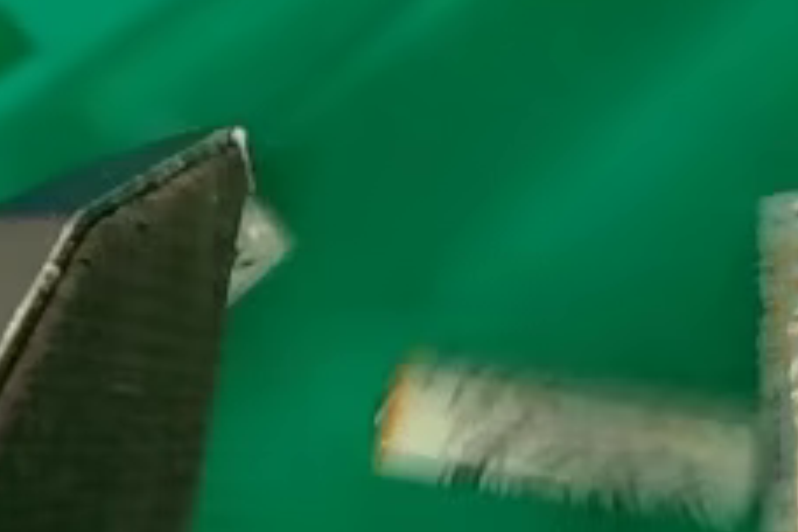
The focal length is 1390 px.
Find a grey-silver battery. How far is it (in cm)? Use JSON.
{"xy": [460, 425], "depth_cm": 20.7}
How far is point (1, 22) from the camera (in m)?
0.126
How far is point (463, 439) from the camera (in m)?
0.207
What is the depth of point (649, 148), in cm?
23.2
